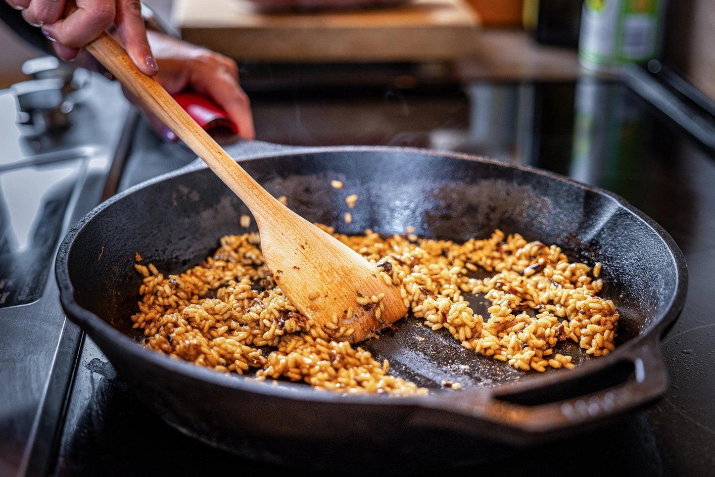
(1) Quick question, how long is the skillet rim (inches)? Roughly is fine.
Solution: 10 in
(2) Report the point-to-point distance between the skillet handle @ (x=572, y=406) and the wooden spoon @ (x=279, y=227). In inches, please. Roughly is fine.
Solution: 8 in
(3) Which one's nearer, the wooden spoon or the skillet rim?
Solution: the skillet rim
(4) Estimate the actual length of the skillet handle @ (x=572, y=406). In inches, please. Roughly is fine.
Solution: 4 in
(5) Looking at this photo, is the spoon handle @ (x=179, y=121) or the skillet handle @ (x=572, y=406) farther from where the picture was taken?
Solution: the spoon handle
